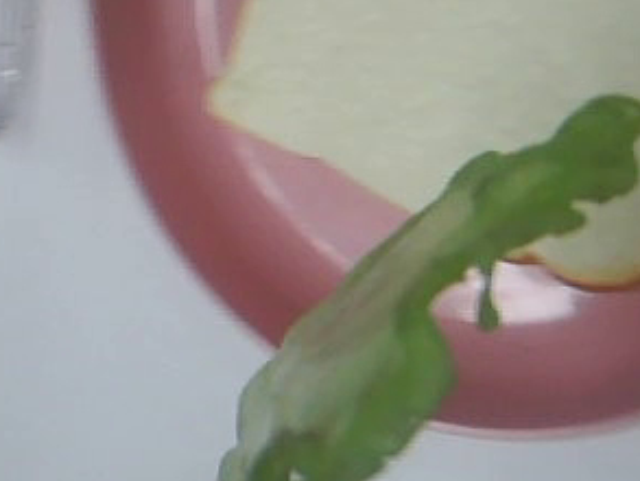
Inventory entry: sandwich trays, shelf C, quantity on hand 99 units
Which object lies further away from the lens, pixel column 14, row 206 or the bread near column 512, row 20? Pixel column 14, row 206
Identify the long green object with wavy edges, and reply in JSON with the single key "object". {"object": "lettuce leaf"}
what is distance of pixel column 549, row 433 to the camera 27.1 centimetres
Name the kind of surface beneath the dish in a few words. A plain white surface
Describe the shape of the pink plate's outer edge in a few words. Smooth and curved
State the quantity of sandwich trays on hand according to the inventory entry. There are 99 units of sandwich trays on hand.
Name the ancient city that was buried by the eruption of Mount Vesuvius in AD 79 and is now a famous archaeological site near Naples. The city was Pompeii.
